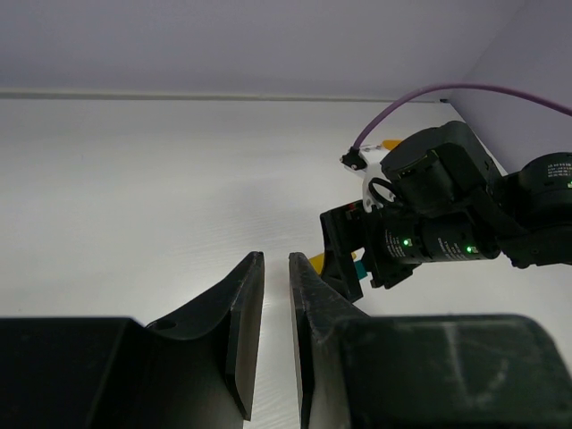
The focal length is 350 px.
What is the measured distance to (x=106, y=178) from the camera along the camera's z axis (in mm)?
509

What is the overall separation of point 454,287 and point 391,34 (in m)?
0.540

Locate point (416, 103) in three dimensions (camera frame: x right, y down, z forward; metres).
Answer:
(0.345, -0.312, 0.932)

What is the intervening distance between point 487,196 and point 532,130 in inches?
27.86

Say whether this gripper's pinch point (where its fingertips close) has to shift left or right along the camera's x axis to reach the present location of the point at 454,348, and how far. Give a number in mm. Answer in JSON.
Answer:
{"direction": "right", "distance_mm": 21}

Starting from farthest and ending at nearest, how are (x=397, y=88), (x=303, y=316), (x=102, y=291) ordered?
(x=397, y=88) → (x=102, y=291) → (x=303, y=316)

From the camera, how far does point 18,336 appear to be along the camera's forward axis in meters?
0.033

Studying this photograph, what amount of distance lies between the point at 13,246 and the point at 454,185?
48.8cm

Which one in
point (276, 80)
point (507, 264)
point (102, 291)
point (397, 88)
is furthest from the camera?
point (397, 88)

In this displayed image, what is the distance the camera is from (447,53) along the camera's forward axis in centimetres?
84.5

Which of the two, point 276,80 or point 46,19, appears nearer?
point 46,19

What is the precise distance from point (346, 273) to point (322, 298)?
28.4 cm

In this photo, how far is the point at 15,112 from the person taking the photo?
53.5 cm

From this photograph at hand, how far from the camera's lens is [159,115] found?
2.032 ft

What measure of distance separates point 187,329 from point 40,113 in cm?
63.6

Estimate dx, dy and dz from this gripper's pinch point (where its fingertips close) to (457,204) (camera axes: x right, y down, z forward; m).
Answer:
(0.141, -0.028, 0.129)

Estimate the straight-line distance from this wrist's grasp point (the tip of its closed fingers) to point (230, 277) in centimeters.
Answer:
4.0

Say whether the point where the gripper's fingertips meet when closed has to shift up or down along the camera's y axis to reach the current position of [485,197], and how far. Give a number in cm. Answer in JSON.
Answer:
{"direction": "up", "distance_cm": 3.3}

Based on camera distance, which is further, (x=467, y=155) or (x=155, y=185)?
(x=155, y=185)

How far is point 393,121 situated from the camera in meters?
0.841

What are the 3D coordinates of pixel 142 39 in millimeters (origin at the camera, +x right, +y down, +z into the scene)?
(-249, -307, 592)

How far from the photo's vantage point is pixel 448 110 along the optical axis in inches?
37.72

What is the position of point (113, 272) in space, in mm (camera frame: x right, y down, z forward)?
(-217, 65, 430)

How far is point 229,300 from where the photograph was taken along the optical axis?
9.0 cm

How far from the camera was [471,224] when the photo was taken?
0.284m

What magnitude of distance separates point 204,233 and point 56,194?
20.5 centimetres
